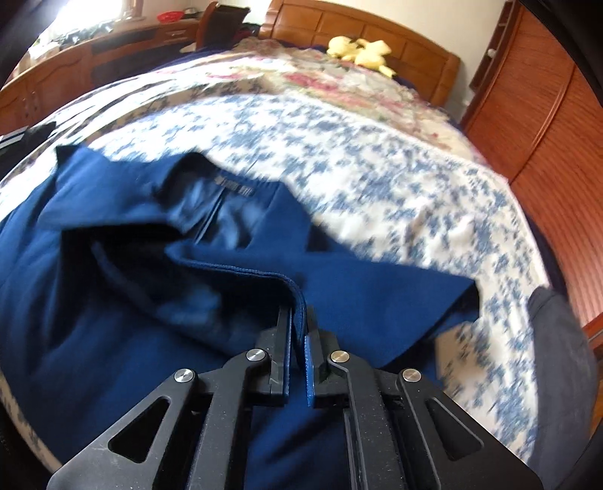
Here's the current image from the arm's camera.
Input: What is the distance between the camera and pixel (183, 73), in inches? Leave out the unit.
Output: 21.9
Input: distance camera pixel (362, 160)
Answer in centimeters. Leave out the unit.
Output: 36.7
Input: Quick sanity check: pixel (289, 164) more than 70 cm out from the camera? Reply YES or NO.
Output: NO.
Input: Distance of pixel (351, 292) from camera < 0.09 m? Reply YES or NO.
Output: NO.
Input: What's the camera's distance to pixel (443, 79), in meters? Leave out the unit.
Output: 1.049
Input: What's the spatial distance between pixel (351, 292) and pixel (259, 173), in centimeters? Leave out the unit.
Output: 20.6
